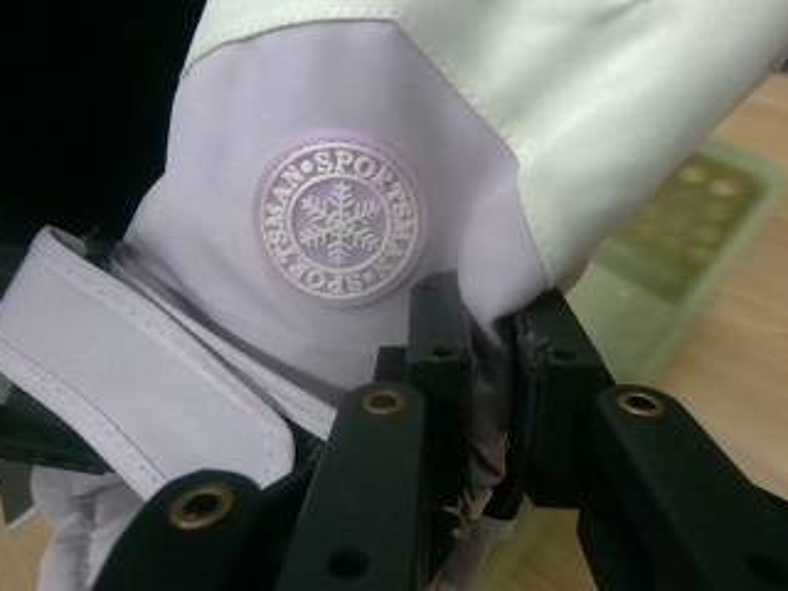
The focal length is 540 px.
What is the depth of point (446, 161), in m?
0.094
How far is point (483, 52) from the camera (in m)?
0.089
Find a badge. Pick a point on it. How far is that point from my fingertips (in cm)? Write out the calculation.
Where the fingertips would meet: at (469, 326), depth ≈ 11.2 cm
Badge: at (336, 222), depth ≈ 9.6 cm
Forward = object depth − fingertip depth = 9.6 − 11.2 = -1.6 cm
Right of the fingertips ≈ -2.5 cm
Down from the fingertips ≈ -1.9 cm
Total distance = √(forward² + right² + down²) = √((-1.6)² + (-2.5)² + (-1.9)²) = 3.5 cm
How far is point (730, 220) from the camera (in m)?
0.241
